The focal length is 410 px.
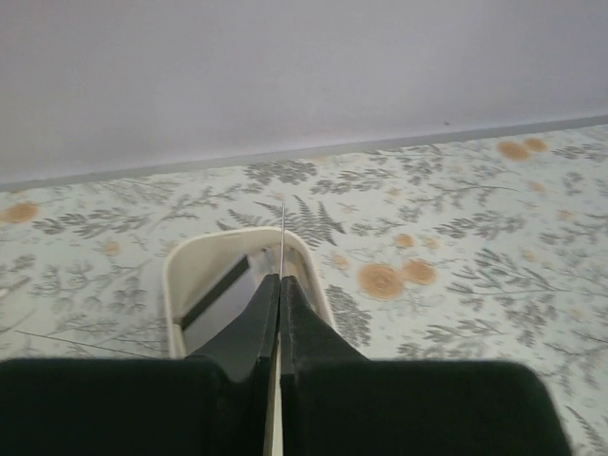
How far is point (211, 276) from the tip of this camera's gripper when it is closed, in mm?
164

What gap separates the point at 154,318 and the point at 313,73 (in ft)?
0.96

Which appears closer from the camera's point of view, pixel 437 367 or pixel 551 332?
pixel 437 367

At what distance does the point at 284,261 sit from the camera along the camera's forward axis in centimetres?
29.7

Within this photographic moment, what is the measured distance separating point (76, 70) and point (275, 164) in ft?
0.71

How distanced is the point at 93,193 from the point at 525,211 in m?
0.47

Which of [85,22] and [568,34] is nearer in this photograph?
[85,22]

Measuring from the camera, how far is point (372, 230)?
0.42 m

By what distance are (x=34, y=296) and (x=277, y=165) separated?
0.27m

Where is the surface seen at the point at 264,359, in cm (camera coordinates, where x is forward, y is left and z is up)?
(7.5, 0.7, -2.4)

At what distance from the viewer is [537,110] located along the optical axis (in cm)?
58.4

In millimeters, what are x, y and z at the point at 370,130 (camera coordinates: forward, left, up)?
(527, -84, 124)

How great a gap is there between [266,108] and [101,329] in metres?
0.28

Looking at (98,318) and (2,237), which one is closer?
(98,318)

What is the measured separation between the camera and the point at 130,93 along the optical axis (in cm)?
39.1

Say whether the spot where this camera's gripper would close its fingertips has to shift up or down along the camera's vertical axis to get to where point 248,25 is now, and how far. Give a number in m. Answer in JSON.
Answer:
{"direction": "up", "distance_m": 0.206}

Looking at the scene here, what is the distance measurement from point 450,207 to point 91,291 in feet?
1.20

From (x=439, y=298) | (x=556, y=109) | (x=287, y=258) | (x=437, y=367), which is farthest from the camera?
(x=556, y=109)

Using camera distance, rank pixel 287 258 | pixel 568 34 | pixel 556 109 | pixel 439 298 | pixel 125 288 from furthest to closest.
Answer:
pixel 556 109 > pixel 568 34 > pixel 439 298 > pixel 125 288 > pixel 287 258

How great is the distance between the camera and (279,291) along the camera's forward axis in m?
0.12

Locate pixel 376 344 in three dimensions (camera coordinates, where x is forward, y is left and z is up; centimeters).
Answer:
(33.6, -5.9, -9.5)

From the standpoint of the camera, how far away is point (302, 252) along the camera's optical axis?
30.3 centimetres

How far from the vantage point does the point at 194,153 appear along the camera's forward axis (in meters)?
0.47

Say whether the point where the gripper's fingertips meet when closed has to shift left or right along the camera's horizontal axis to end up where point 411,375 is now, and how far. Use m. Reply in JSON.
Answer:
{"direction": "right", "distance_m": 0.017}

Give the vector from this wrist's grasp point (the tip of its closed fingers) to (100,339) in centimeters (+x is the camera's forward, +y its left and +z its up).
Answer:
(16.2, 15.2, -6.7)

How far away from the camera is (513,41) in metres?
0.48

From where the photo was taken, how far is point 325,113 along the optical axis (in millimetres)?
484
